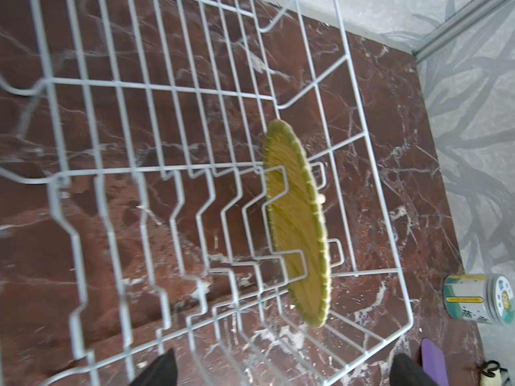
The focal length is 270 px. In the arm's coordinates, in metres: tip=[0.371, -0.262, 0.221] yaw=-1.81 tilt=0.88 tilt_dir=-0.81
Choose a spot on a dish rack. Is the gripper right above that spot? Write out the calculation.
Dish rack: pixel (258, 362)
Spot straight below the gripper: (168, 317)
Offset right in the picture: about 0.102 m
Offset up in the picture: about -0.052 m
Picture right, in the arm's axes = (cos(yaw), sin(yaw)) = (cos(-1.81), sin(-1.81)) = (-0.237, -0.972)
Picture up, in the arm's axes = (-sin(yaw), cos(yaw)) = (0.972, -0.237)
Move = offset right * picture right + offset up * picture up = 0.102 * (-0.237, -0.972) + (-0.052) * (0.972, -0.237) = (-0.075, -0.087) m
Goal = tip + move = (0.371, -0.262) + (-0.075, -0.087) = (0.296, -0.349) m
Length of the move = sqrt((-0.075)^2 + (-0.087)^2) = 0.115 m
Lined up (within 0.02 m)? 0.115 >= 0.02, so no
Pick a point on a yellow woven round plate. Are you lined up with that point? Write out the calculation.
Yellow woven round plate: pixel (288, 211)
Spot straight below the gripper: (168, 317)
Offset right in the picture: about 0.091 m
Offset up in the picture: about 0.095 m
Picture right, in the arm's axes = (cos(yaw), sin(yaw)) = (cos(-1.81), sin(-1.81)) = (-0.237, -0.972)
Picture up, in the arm's axes = (-sin(yaw), cos(yaw)) = (0.972, -0.237)
Move = offset right * picture right + offset up * picture up = 0.091 * (-0.237, -0.972) + 0.095 * (0.972, -0.237) = (0.071, -0.111) m
Goal = tip + move = (0.371, -0.262) + (0.071, -0.111) = (0.442, -0.373) m
Length of the move = sqrt(0.071^2 + (-0.111)^2) = 0.132 m
Lined up (within 0.02 m)? 0.132 >= 0.02, so no
